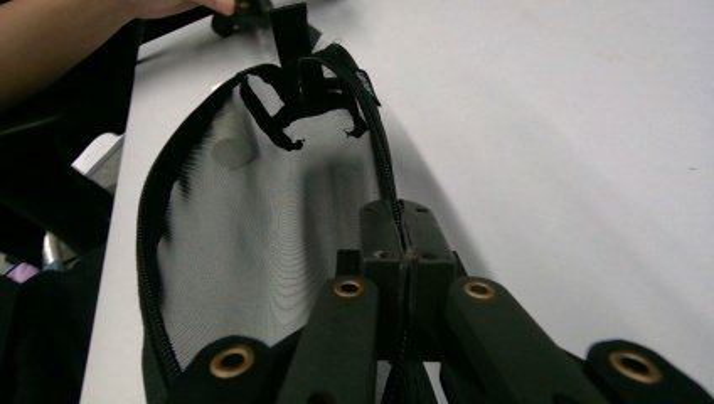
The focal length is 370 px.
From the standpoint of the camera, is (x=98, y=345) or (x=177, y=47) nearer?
(x=98, y=345)

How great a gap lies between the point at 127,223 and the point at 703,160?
1.153 ft

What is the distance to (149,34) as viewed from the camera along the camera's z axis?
1.503 feet

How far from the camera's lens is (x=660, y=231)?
0.544 ft

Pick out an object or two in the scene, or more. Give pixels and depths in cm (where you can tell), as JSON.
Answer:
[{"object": "short black strap", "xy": [290, 105], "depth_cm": 21.6}, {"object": "zip track", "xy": [383, 160]}, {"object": "grey mesh", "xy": [255, 228]}]

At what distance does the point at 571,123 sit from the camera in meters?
0.215

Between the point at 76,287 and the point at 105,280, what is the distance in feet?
0.562

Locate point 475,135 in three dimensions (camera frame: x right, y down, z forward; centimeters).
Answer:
(7.4, -4.1, 22.8)

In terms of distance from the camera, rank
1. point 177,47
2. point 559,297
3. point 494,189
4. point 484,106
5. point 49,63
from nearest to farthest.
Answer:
point 559,297
point 494,189
point 484,106
point 49,63
point 177,47

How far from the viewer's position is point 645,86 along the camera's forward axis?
0.217 m

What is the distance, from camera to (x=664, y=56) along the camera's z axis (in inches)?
8.95

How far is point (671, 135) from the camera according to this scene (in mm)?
194

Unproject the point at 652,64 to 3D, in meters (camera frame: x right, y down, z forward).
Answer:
(0.184, -0.085, 0.225)

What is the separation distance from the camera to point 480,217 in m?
0.194

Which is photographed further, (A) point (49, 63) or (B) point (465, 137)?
(A) point (49, 63)

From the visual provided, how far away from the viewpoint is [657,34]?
240 mm

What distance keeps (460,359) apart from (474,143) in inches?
7.13
